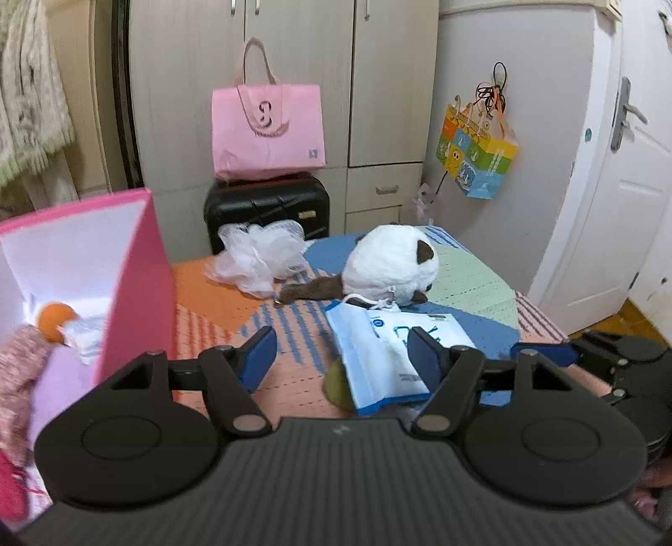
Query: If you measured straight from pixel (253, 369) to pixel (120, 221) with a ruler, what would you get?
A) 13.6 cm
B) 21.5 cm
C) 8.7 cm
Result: B
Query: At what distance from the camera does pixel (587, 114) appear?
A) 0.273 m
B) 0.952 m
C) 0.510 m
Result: C
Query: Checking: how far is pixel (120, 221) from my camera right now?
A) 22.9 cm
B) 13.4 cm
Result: A
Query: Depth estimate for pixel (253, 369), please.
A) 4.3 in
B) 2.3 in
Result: A
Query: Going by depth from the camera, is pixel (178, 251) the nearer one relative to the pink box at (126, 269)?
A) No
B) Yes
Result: A
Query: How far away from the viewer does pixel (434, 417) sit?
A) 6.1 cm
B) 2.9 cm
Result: A
